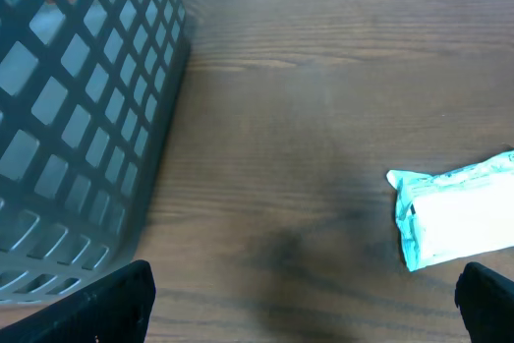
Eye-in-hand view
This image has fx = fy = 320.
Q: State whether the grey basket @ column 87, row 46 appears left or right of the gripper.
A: Left, as far as I can tell.
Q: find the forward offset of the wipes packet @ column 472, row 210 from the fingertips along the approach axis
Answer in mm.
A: The wipes packet @ column 472, row 210: 129 mm.
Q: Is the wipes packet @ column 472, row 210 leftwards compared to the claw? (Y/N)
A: N.
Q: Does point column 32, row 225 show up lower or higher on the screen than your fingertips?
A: Point column 32, row 225 is higher in the frame.
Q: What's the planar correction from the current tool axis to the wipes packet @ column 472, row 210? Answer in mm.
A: It's 127 mm to the right and 63 mm down.
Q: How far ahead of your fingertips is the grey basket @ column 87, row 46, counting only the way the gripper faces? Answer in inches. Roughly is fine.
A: Around 6 in to go.
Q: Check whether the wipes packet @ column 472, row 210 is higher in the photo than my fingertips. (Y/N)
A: Y.
